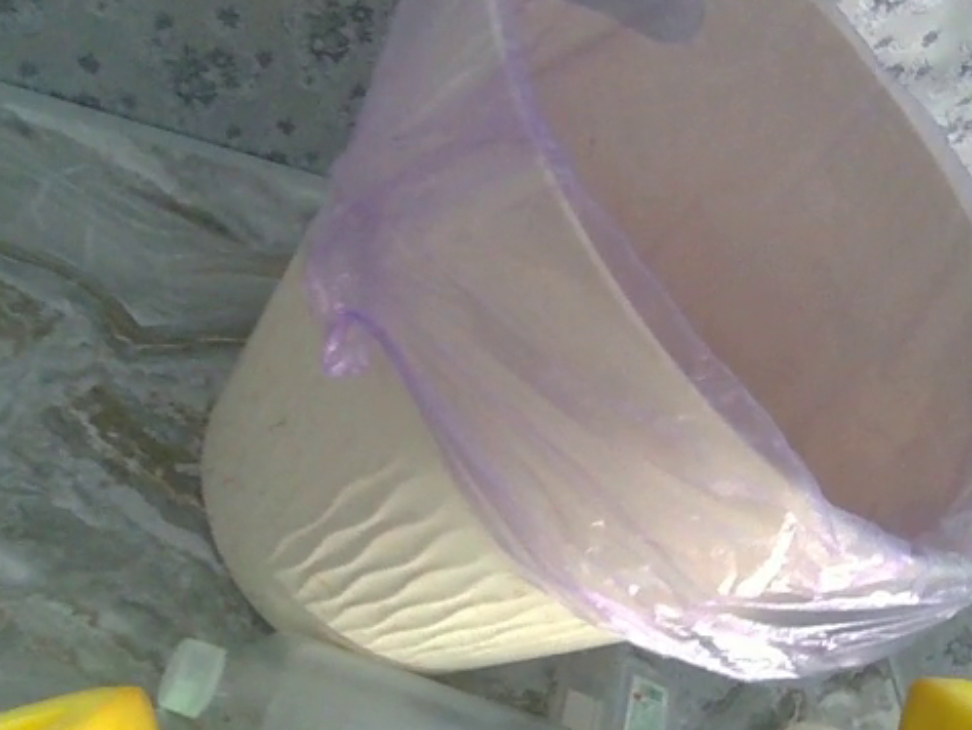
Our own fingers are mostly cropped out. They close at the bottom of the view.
lateral move to align with the bin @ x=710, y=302: right: 9.8 centimeters
fingertip advance needed to reach the bin: 33.9 centimeters
